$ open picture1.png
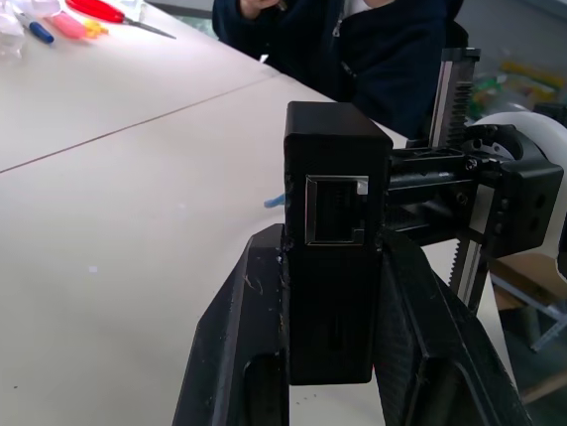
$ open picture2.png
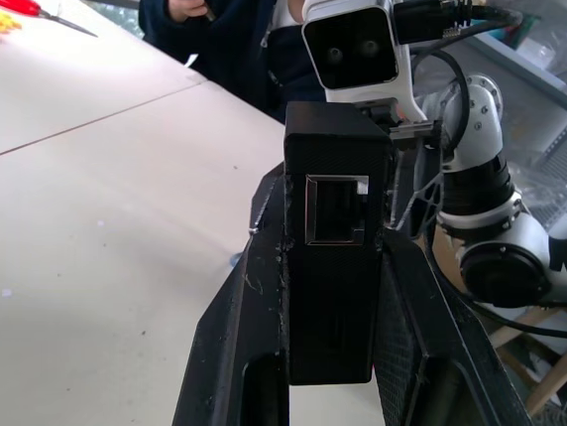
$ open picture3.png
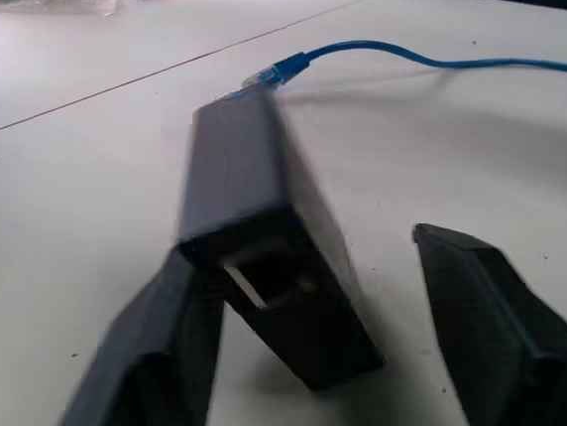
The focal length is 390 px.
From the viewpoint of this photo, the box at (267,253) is 3 inches away.
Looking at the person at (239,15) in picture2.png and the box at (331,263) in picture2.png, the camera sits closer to the box.
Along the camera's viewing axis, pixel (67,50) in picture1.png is 17 inches out.
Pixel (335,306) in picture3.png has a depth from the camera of 3 inches.
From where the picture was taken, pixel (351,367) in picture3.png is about 4 inches away.
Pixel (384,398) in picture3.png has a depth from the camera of 4 inches.
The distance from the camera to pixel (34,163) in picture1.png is 11 inches.
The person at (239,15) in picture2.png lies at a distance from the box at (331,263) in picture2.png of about 32 inches.
